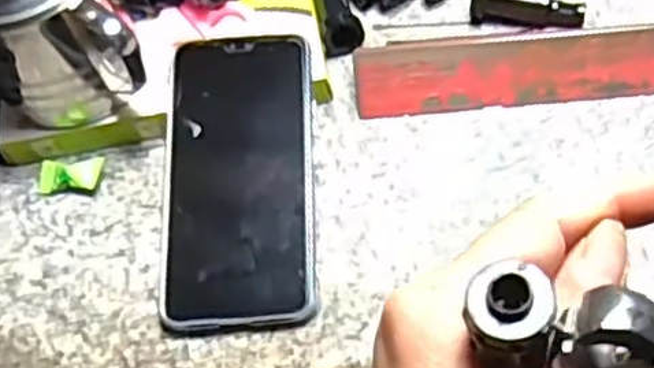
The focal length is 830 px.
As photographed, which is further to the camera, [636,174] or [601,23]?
[601,23]

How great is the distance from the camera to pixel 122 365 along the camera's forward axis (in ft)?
1.362

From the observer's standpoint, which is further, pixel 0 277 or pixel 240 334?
pixel 0 277

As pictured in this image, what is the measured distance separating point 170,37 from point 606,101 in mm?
248

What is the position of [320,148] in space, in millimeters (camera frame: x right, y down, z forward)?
(-2, -19, 464)

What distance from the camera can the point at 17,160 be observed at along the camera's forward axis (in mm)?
487

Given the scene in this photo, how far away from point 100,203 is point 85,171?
1.8 cm

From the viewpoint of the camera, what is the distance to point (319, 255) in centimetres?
42.7

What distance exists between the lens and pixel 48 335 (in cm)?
43.2

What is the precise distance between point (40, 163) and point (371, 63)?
0.191 metres

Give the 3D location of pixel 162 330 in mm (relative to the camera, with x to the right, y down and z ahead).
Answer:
(-79, 72, 421)

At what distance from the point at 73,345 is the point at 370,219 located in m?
0.158

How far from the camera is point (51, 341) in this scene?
1.412 ft

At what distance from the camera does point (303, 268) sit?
0.410m

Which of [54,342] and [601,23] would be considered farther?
[601,23]

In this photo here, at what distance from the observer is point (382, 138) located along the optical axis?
1.510 ft

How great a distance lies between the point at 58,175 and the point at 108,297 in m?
0.080

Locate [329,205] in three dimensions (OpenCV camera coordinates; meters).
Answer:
(0.002, 0.012, 0.443)

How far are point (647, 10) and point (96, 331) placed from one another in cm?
35.4

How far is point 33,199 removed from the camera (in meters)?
0.481

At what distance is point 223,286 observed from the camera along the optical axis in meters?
0.414
